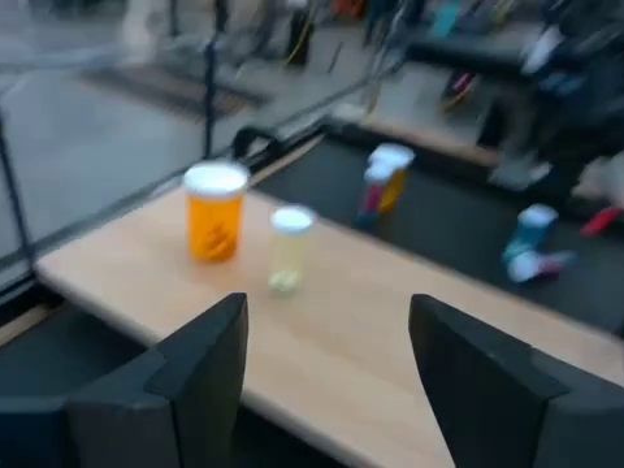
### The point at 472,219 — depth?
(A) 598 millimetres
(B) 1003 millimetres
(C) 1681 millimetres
A

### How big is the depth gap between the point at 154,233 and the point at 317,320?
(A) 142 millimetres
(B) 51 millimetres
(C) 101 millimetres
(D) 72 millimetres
B

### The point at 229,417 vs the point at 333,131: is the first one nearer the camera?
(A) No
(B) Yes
B

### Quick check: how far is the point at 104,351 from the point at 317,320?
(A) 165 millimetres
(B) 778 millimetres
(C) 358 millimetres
A

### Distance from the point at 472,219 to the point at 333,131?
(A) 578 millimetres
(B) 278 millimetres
B

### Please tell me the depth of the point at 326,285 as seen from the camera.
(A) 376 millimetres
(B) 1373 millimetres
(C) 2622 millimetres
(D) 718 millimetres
A

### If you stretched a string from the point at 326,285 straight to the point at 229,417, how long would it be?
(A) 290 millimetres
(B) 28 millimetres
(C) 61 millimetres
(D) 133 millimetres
A

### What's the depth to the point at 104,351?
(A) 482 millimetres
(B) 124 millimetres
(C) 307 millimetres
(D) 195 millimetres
C

